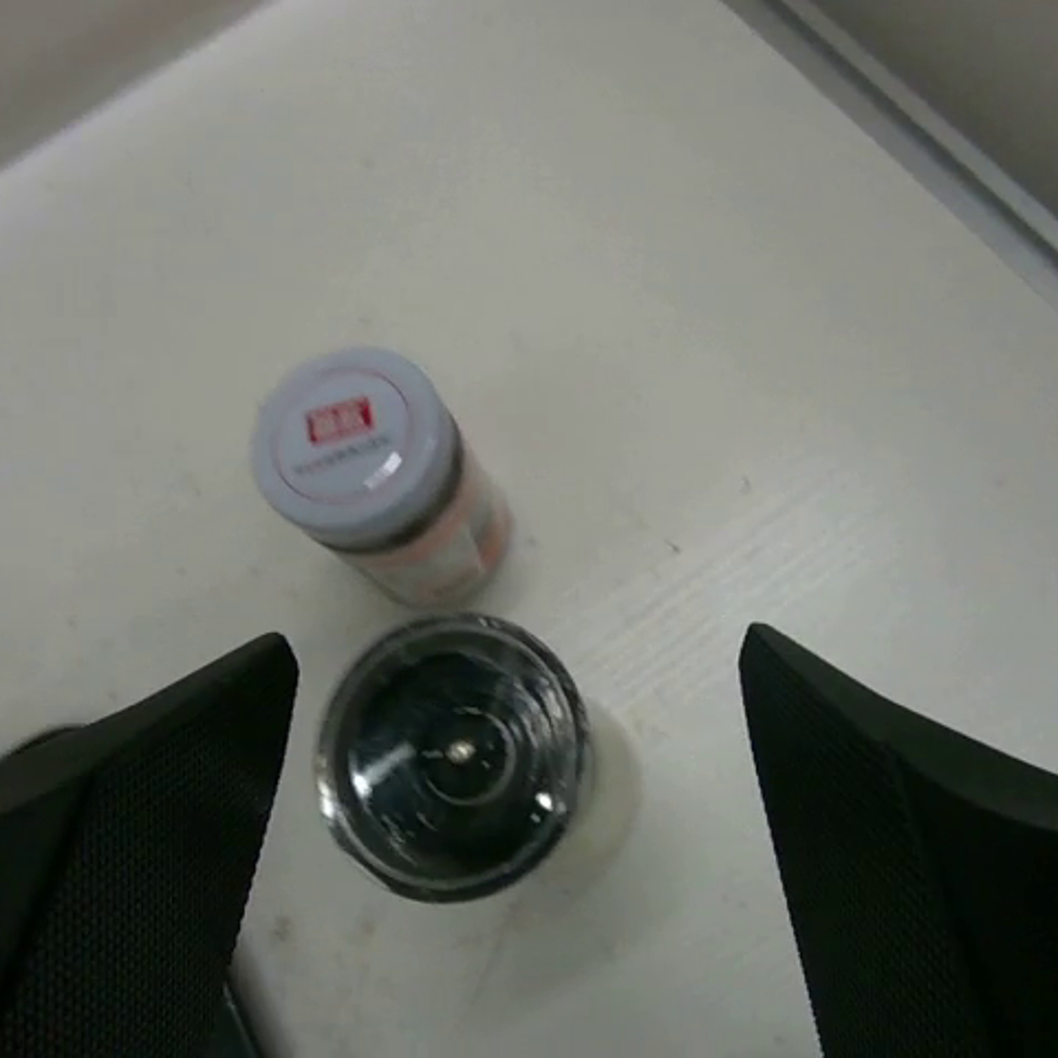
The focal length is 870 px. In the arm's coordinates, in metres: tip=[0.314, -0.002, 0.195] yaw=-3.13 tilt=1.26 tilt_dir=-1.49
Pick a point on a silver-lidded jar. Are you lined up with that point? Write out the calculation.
Silver-lidded jar: at (455, 732)
Spot straight below the gripper: (567, 700)
Error right in the image ≈ -0.026 m
Error up in the image ≈ -0.006 m
Image right, in the arm's axes = (cos(yaw), sin(yaw)) = (cos(-3.13), sin(-3.13)) = (-1.000, -0.012)
Image up, in the arm's axes = (-sin(yaw), cos(yaw)) = (0.012, -1.000)
Move = error right × image right + error up × image up = -0.026 × (-1.000, -0.012) + (-0.006) × (0.012, -1.000) = (0.026, 0.006) m
Goal = tip + move = (0.314, -0.002) + (0.026, 0.006) = (0.340, 0.004) m
Distance to move = √(0.026² + 0.006²) = 0.027 m
Lined up (within 0.02 m)? 0.027 ≥ 0.02, so no
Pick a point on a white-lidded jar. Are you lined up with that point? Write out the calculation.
White-lidded jar: at (360, 457)
Spot straight below the gripper: (567, 700)
Error right in the image ≈ -0.068 m
Error up in the image ≈ 0.083 m
Image right, in the arm's axes = (cos(yaw), sin(yaw)) = (cos(-3.13), sin(-3.13)) = (-1.000, -0.012)
Image up, in the arm's axes = (-sin(yaw), cos(yaw)) = (0.012, -1.000)
Move = error right × image right + error up × image up = -0.068 × (-1.000, -0.012) + 0.083 × (0.012, -1.000) = (0.069, -0.082) m
Goal = tip + move = (0.314, -0.002) + (0.069, -0.082) = (0.383, -0.084) m
Distance to move = √(0.069² + (-0.082)²) = 0.107 m
Lined up (within 0.02 m)? 0.107 ≥ 0.02, so no
